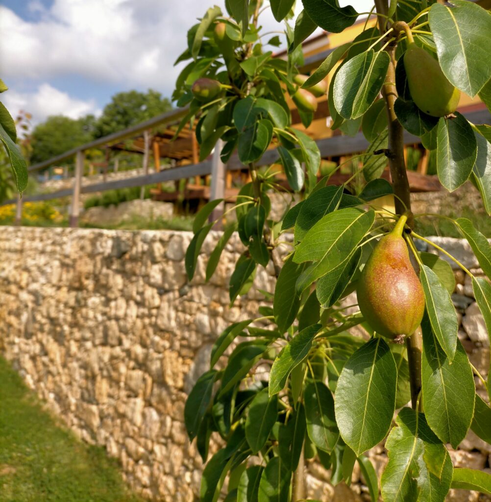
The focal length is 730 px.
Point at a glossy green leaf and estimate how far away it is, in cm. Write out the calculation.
Position in the image: (446, 389)
Endpoints: (425, 314), (456, 446)
Size in the image = √((456 - 425)² + (446 - 314)²) = 136 px
Physical size ≈ 10.3 cm
Distance from the camera = focal length · physical size / size in the image = 730 · 10.3 / 136 = 55.3 cm
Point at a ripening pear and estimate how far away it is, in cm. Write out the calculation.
Position in the image: (390, 288)
Endpoints: (392, 338), (401, 217)
Size in the image = √((401 - 392)² + (338 - 217)²) = 121 px
Physical size ≈ 9.0 cm
Distance from the camera = focal length · physical size / size in the image = 730 · 9.0 / 121 = 54.3 cm
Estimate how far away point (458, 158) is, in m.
0.556
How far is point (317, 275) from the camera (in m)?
0.548
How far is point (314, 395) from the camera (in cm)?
68.0
